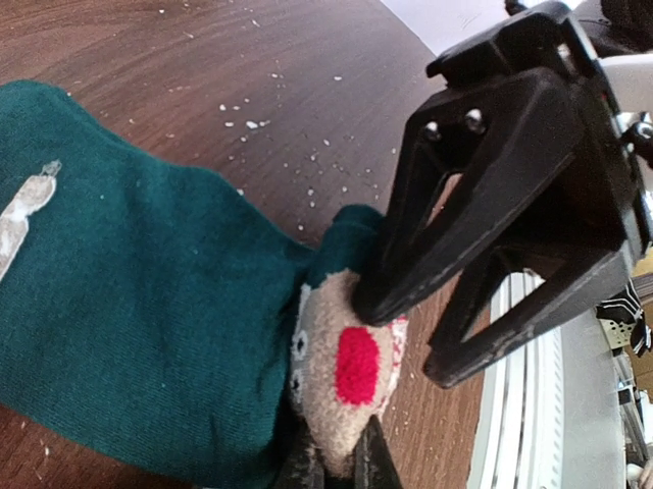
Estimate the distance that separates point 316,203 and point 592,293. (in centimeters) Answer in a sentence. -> From point 316,203 to point 592,293 it is 11.4cm.
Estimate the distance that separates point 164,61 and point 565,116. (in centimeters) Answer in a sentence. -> From point 164,61 to point 565,116 it is 15.4cm.
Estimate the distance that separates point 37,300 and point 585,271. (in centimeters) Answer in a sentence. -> From point 37,300 to point 585,271 it is 15.2cm.
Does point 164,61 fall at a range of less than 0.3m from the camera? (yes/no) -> yes
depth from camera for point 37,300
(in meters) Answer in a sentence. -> In camera coordinates, point 37,300 has a depth of 0.061m.
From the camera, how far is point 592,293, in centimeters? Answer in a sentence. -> Point 592,293 sits 8.9cm from the camera.
